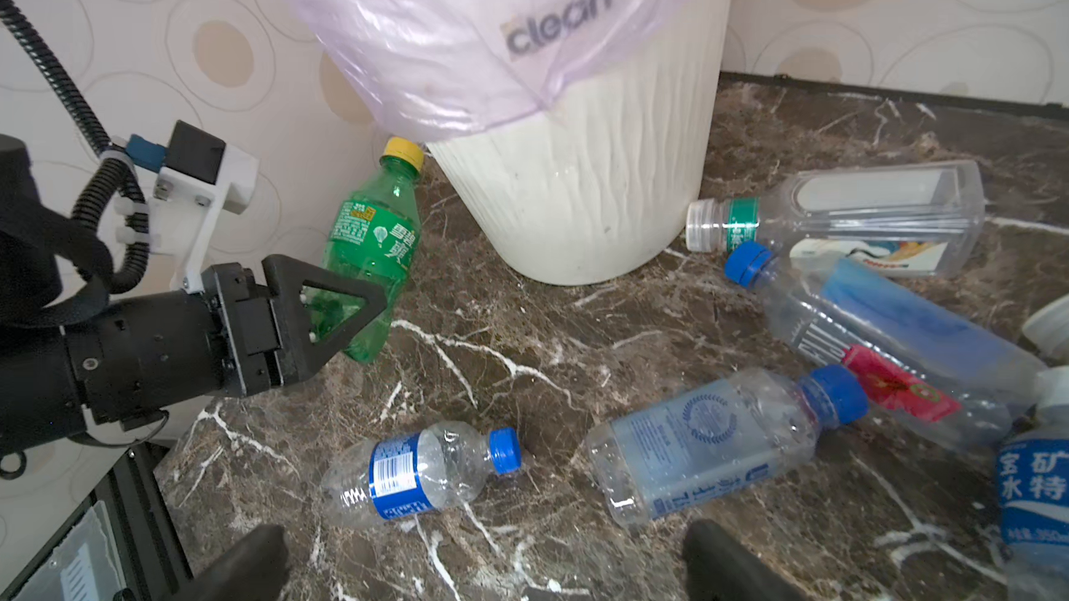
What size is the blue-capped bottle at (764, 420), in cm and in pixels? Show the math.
True span ≈ 16.1 cm
Opposite edges: (598, 483), (859, 385)
Span in the image = √((859 - 598)² + (483 - 385)²) = 279 px
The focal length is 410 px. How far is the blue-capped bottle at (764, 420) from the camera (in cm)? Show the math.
Depth = focal length · true span / span in the image = 410 · 16.1 / 279 = 23.7 cm
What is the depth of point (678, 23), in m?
0.206
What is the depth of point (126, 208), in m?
0.215
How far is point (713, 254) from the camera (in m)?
0.356
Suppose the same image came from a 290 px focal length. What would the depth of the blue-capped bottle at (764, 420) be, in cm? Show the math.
Depth = focal length · true span / span in the image = 290 · 16.1 / 279 = 16.7 cm
